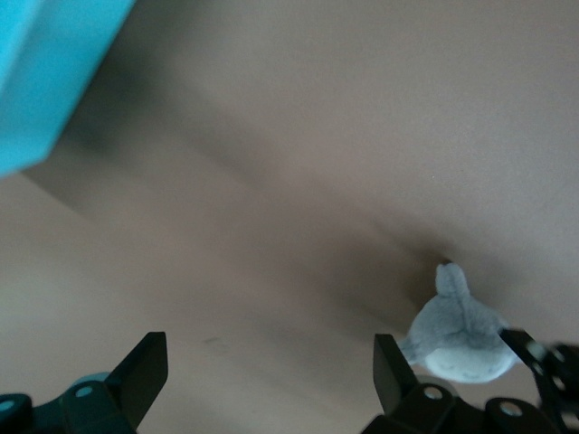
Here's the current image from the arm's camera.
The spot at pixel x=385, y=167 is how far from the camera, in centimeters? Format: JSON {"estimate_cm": 31.4}
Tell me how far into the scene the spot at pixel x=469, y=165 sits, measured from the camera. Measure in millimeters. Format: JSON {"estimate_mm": 307}
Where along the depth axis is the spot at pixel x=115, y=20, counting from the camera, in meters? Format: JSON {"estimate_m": 0.272}
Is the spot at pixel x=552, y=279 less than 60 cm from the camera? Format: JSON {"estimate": true}
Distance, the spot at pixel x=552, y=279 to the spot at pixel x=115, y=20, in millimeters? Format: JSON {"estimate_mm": 455}
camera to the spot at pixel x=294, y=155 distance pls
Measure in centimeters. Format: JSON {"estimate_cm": 31.6}
